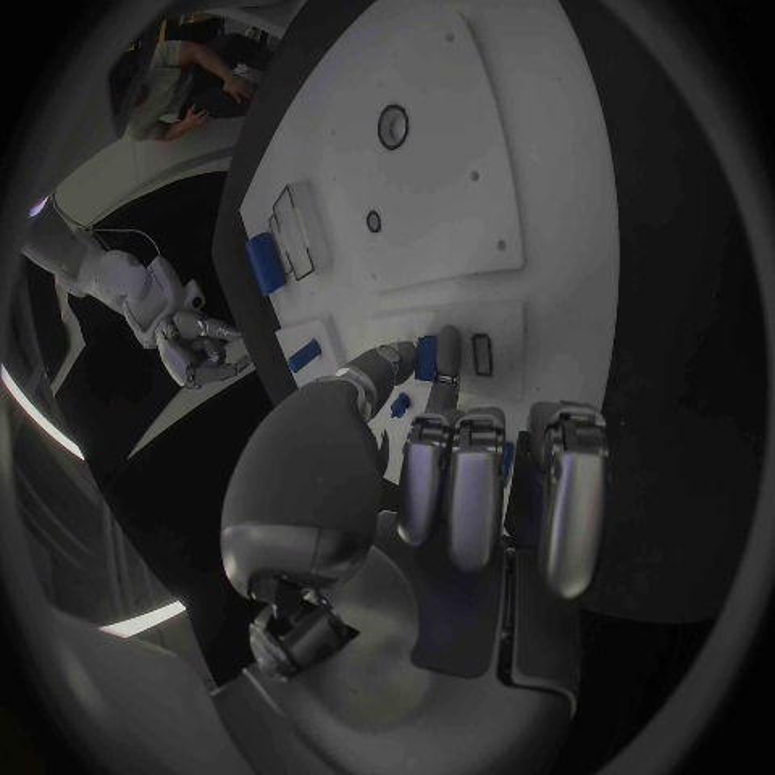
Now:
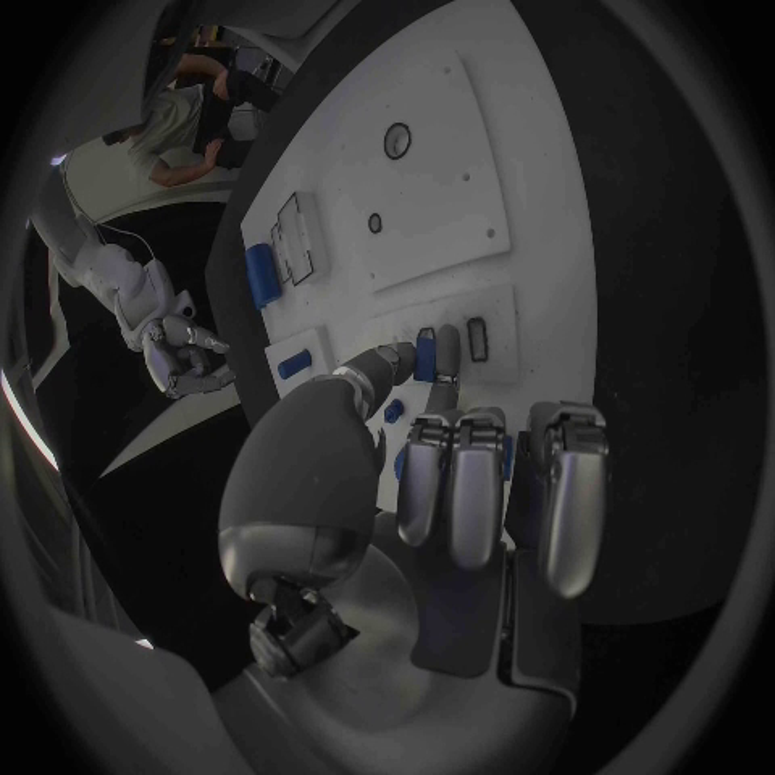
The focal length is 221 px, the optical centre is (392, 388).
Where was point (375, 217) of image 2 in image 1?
[373, 215]
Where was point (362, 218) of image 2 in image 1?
[359, 215]
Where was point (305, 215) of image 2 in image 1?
[301, 208]
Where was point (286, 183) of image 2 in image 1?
[279, 170]
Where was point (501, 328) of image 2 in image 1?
[508, 346]
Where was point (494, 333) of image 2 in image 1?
[501, 350]
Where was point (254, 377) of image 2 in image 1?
[268, 354]
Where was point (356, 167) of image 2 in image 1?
[349, 157]
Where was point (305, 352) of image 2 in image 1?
[314, 343]
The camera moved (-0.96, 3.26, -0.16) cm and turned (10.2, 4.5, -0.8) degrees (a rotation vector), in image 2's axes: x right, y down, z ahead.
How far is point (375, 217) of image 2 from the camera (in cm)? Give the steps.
Match in image 1: (373, 215)
Lens distortion: too large to triangulate
Estimated depth ~ 14.2 cm
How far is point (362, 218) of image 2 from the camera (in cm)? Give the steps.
Match in image 1: (359, 215)
Lens distortion: too large to triangulate
Estimated depth ~ 14.9 cm
